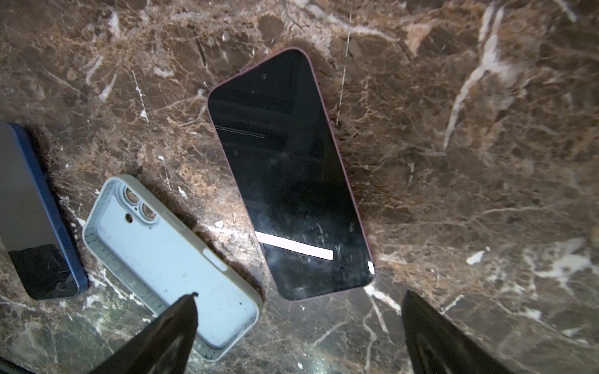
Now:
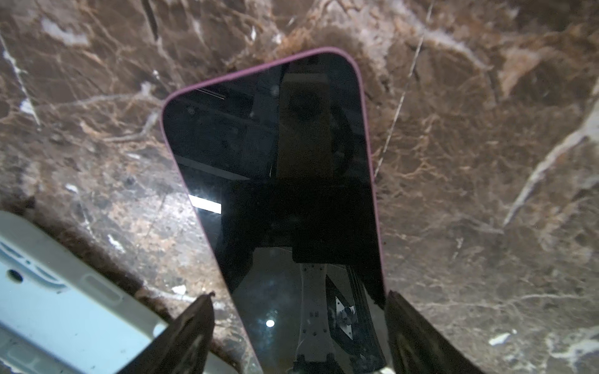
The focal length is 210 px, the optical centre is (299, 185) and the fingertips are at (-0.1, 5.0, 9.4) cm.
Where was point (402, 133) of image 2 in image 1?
[349, 92]
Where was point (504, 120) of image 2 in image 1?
[418, 70]
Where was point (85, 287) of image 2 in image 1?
[166, 218]
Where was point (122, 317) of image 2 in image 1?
[187, 238]
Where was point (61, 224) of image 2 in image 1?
[154, 182]
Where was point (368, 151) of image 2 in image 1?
[323, 106]
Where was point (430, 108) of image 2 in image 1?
[364, 72]
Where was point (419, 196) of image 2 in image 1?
[371, 134]
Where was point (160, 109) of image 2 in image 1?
[206, 102]
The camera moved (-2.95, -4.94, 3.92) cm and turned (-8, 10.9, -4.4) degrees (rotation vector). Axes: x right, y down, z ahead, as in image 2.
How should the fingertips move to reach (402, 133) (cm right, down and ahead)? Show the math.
Same point in image 1: (349, 92)
Lens distortion: small
Without the rotation = (349, 92) rotated by (8, -10.9, 4.4) degrees = (319, 61)
Shift in x = 319 − 402 = -83 px
Pixels from centre = 319 − 299 = 20 px
Depth = (focal length × move right − pixels from centre × move ahead) / shift = (210 × (-2.95) − 20 × 3.92) / (-83) = (-619.5 − 78.4) / (-83) = -697.9 / (-83) = 8.4 cm
Right of the camera ≈ 4.1 cm
Down from the camera ≈ -1.9 cm
From the fingertips = (right, down, depth) − fingertips = (4.1, -1.9, 8.4) − (-0.1, 5.0, 9.4) = (4.2, -6.9, -1.0) cm
If I closed now, would that point be between the fingertips? no
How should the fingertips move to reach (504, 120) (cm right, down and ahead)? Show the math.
Same point in image 1: (418, 70)
Lens distortion: small
Without the rotation = (418, 70) rotated by (8, -10.9, 4.4) degrees = (386, 50)
Shift in x = 386 − 504 = -118 px
Pixels from centre = 386 − 299 = 87 px
Depth = (focal length × move right − pixels from centre × move ahead) / shift = (210 × (-2.95) − 87 × 3.92) / (-118) = (-619.5 − 341.04) / (-118) = -960.54 / (-118) = 8.1 cm
Right of the camera = (x − centre x) × depth / focal length = (504 − 299) × 8.1 / 210 = 7.9 cm
Down from the camera = (y − centre y) × depth / focal length = (120 − 185) × 8.1 / 210 = -2.5 cm
From the fingertips = (right, down, depth) − fingertips = (7.9, -2.5, 8.1) − (-0.1, 5.0, 9.4) = (8.0, -7.5, -1.3) cm
If I closed now, would that point be between the fingertips? no
